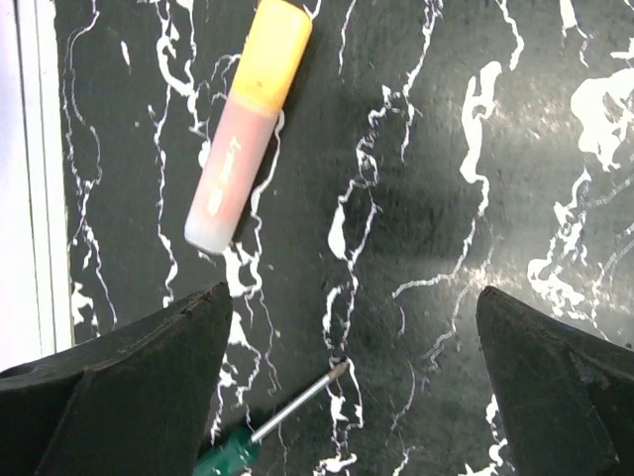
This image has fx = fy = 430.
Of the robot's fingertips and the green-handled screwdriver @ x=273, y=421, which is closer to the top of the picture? The robot's fingertips.
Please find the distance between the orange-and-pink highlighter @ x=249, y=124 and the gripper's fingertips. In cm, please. 9.2 cm.
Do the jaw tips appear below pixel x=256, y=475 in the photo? No.
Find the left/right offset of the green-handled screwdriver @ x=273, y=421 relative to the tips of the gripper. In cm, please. 4.6 cm left.
